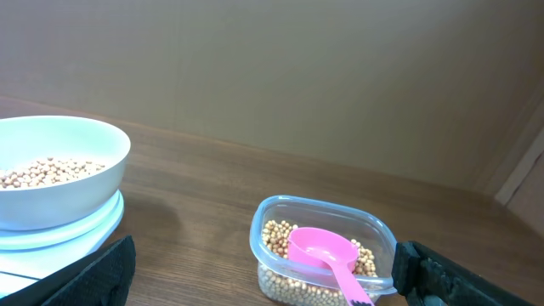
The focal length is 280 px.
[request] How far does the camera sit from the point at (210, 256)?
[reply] 0.329 metres
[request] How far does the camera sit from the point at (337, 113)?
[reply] 0.597 metres
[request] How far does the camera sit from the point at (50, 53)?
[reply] 0.580 metres
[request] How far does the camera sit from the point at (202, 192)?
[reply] 0.442 metres
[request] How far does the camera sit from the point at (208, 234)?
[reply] 0.361 metres
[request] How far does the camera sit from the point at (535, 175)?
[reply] 0.578 metres
